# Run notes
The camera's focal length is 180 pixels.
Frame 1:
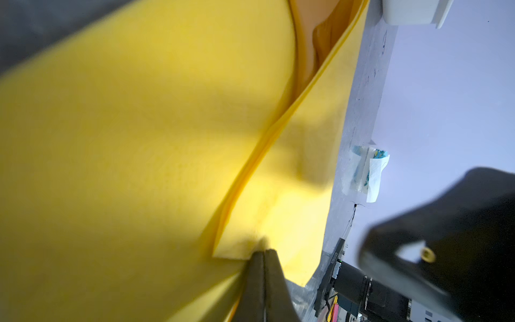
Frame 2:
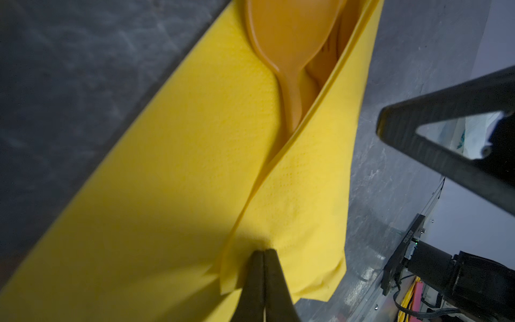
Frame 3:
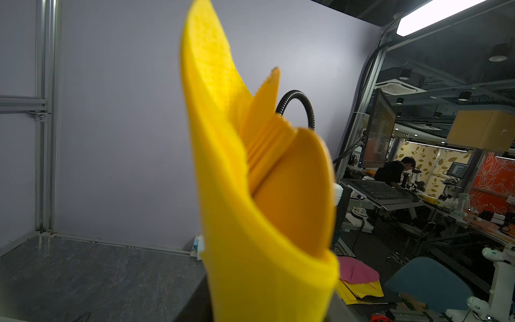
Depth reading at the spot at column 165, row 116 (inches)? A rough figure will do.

25 inches.

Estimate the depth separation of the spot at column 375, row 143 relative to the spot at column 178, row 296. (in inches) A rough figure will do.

4 inches.

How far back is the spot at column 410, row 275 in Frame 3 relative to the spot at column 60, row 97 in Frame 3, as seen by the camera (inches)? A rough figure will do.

24 inches.

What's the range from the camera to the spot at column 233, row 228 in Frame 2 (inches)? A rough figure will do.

3 inches.

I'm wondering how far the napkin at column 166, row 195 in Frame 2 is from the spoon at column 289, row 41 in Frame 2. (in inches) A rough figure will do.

3 inches.

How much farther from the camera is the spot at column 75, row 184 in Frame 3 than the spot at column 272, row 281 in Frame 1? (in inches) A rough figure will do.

22 inches.

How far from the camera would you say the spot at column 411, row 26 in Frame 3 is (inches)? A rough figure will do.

20 inches.

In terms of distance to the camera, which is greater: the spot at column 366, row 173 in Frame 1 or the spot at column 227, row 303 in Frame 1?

The spot at column 366, row 173 in Frame 1.

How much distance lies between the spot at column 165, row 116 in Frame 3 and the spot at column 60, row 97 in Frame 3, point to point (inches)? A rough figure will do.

12 inches.

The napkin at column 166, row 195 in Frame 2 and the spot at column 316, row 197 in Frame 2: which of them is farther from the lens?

The spot at column 316, row 197 in Frame 2.

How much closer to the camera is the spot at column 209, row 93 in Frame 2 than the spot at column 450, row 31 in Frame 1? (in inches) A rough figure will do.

17 inches.

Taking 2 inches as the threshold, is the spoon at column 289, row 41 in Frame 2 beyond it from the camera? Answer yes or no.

Yes.

